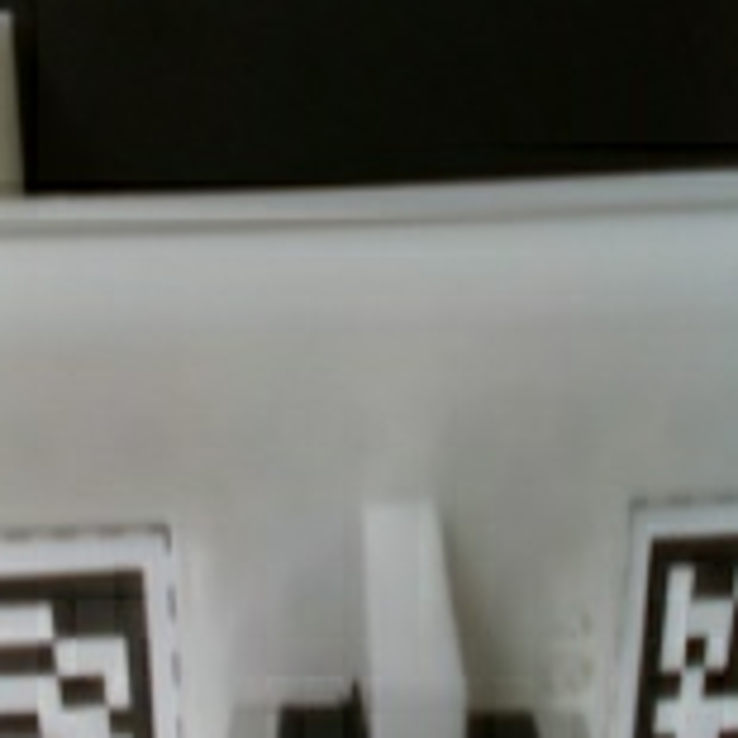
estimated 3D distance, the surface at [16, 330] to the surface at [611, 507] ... 8.4 cm
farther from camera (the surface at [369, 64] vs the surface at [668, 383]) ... the surface at [369, 64]
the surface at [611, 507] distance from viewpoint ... 10.9 cm
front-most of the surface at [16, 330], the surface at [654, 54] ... the surface at [16, 330]
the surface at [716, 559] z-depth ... 11.2 cm
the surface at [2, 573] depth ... 10.7 cm
